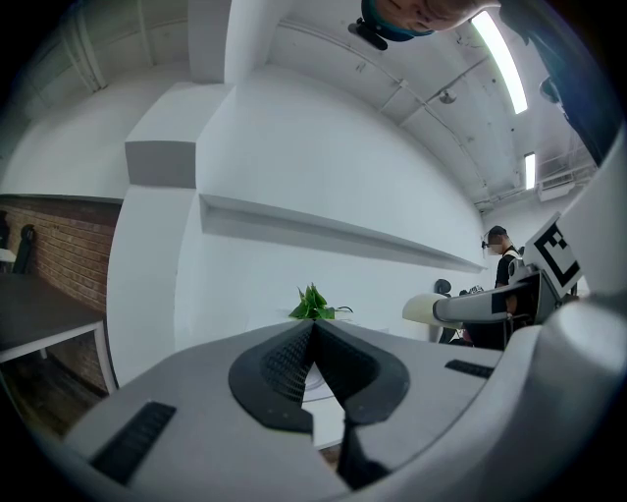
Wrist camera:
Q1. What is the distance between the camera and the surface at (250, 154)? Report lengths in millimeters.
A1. The depth is 662 millimeters.

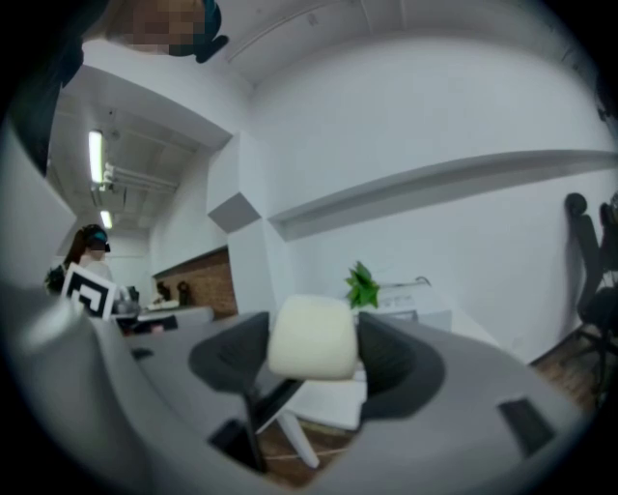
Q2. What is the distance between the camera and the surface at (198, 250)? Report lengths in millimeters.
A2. The depth is 1404 millimeters.

